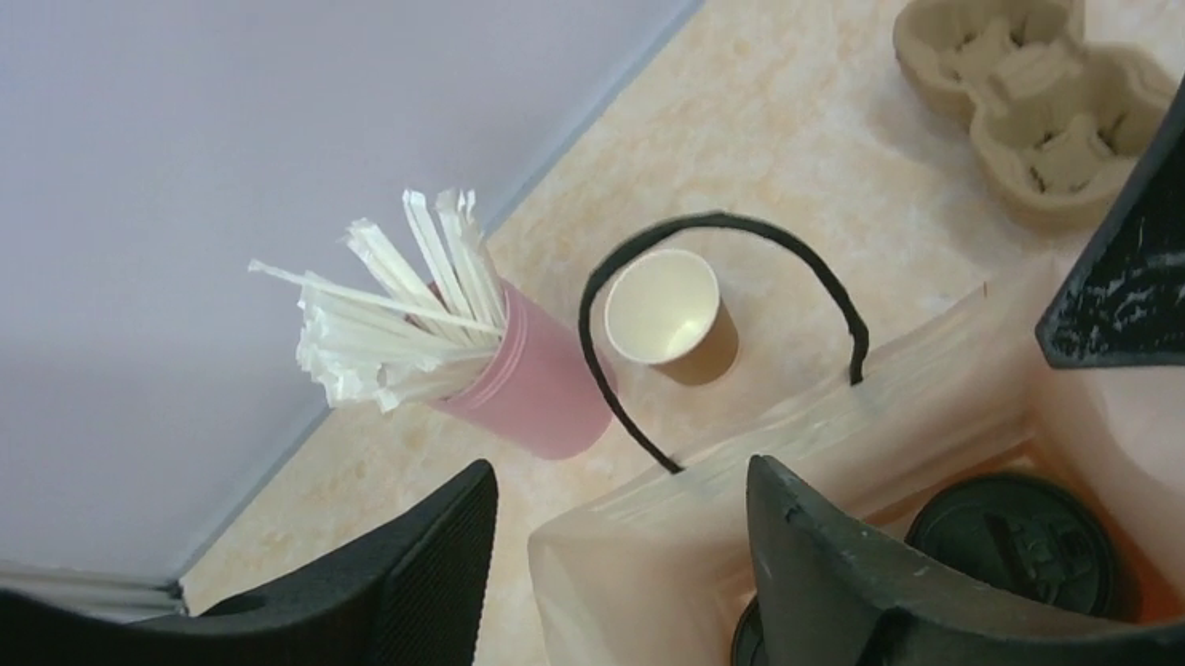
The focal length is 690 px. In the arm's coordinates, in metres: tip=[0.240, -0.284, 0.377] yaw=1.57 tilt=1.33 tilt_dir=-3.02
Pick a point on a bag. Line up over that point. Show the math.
Bag: at (1158, 440)
Where the gripper would land: (872, 621)
Gap right in the picture ~ 0.125 m
Gap up in the picture ~ 0.029 m
Picture right, in the arm's axes = (cos(yaw), sin(yaw)) = (cos(1.57), sin(1.57)) = (0.001, 1.000)
Picture up, in the arm's axes = (-sin(yaw), cos(yaw)) = (-1.000, 0.001)
Move = gap right * picture right + gap up * picture up = 0.125 * (0.001, 1.000) + 0.029 * (-1.000, 0.001) = (-0.029, 0.125) m
New position = tip + move = (0.240, -0.284) + (-0.029, 0.125) = (0.211, -0.159) m
Length of the move = sqrt((-0.029)**2 + 0.125**2) = 0.128 m
Lined up before moving (within 0.02 m)? 0.128 >= 0.02, so no
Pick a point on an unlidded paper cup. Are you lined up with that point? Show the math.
Unlidded paper cup: at (668, 320)
Where the gripper would land: (872, 621)
Gap right in the picture ~ -0.102 m
Gap up in the picture ~ 0.208 m
Picture right, in the arm's axes = (cos(yaw), sin(yaw)) = (cos(1.57), sin(1.57)) = (0.001, 1.000)
Picture up, in the arm's axes = (-sin(yaw), cos(yaw)) = (-1.000, 0.001)
Move = gap right * picture right + gap up * picture up = -0.102 * (0.001, 1.000) + 0.208 * (-1.000, 0.001) = (-0.208, -0.102) m
New position = tip + move = (0.240, -0.284) + (-0.208, -0.102) = (0.032, -0.386) m
Length of the move = sqrt((-0.208)**2 + (-0.102)**2) = 0.232 m
Lined up (within 0.02 m)? 0.232 >= 0.02, so no
